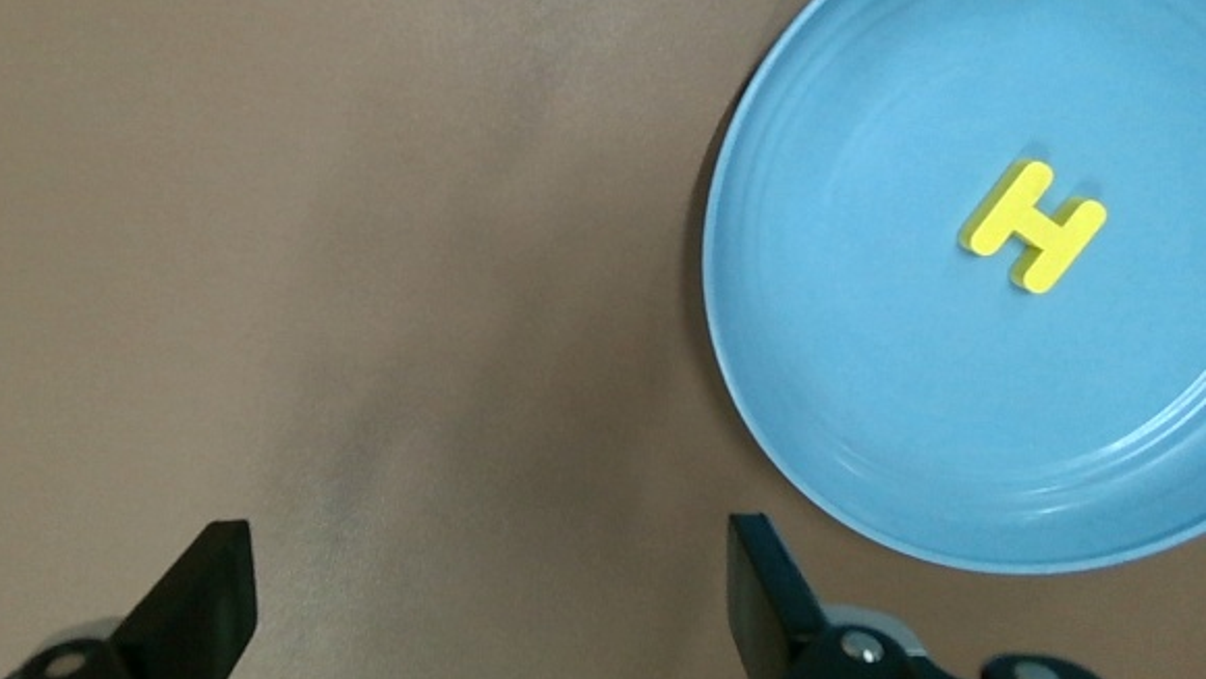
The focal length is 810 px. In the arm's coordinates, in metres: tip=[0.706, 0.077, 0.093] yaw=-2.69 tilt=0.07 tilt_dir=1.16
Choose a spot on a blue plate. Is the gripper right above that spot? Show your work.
Blue plate: pixel (982, 422)
Where the gripper would land: (525, 372)
Error right in the picture ≈ 0.144 m
Error up in the picture ≈ -0.015 m
Picture right, in the arm's axes = (cos(yaw), sin(yaw)) = (cos(-2.69), sin(-2.69)) = (-0.900, -0.436)
Picture up, in the arm's axes = (-sin(yaw), cos(yaw)) = (0.436, -0.900)
Move = error right * picture right + error up * picture up = 0.144 * (-0.900, -0.436) + (-0.015) * (0.436, -0.900) = (-0.136, -0.049) m
Goal = tip + move = (0.706, 0.077) + (-0.136, -0.049) = (0.570, 0.028) m
Distance to move = sqrt((-0.136)^2 + (-0.049)^2) = 0.145 m
Lined up (within 0.02 m)? 0.145 >= 0.02, so no
